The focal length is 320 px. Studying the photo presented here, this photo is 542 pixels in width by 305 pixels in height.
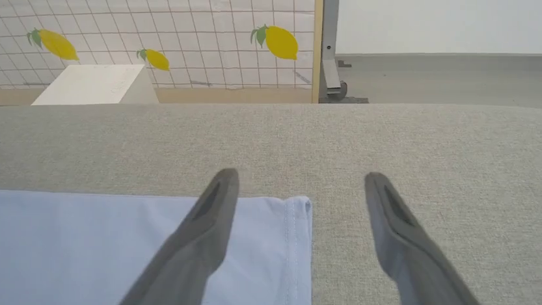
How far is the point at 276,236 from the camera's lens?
0.231 m

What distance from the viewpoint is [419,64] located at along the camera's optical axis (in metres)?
0.963

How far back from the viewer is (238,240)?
0.764 ft

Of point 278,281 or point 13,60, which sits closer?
point 278,281

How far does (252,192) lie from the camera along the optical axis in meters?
0.266

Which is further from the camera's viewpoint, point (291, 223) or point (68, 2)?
point (68, 2)

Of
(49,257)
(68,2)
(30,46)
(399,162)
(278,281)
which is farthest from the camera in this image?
(30,46)

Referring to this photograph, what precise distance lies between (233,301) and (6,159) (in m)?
0.265

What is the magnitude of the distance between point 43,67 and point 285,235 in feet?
3.124

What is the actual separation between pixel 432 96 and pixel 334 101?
283mm

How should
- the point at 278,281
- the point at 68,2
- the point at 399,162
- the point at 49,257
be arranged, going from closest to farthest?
the point at 278,281
the point at 49,257
the point at 399,162
the point at 68,2

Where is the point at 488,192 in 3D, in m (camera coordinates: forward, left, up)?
(0.258, -0.184, -0.034)

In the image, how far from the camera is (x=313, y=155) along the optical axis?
296mm

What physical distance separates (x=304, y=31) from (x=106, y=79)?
50.5cm

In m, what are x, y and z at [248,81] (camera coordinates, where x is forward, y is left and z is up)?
(0.859, 0.059, 0.189)

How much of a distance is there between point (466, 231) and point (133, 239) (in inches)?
9.75

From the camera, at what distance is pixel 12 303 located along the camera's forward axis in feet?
0.692

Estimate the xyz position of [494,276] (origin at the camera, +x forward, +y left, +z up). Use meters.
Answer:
(0.208, -0.152, -0.085)

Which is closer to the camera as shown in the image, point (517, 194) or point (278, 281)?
point (278, 281)

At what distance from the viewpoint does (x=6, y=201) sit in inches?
10.64

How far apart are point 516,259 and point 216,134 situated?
0.272 meters

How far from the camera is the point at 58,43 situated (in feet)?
2.724

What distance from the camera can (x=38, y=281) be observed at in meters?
0.220
